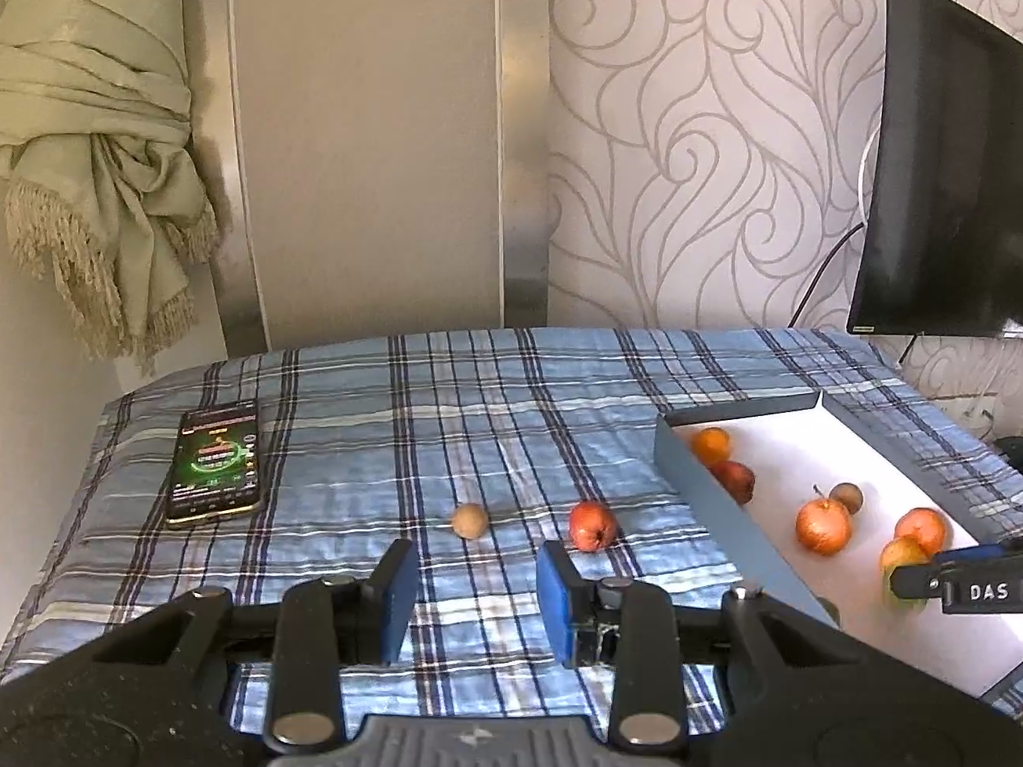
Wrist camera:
[request] In the photo, is the small red fruit near [592, 524] right or left of the phone?
[reply] right
[request] In terms of the image's left and right, which way does the phone go to reach the small brown fruit near [468, 520]?
[reply] right
[request] if the fingers only open to 1.3 cm, is the small red fruit near [592, 524] too wide for them? Return a boolean.
[reply] true
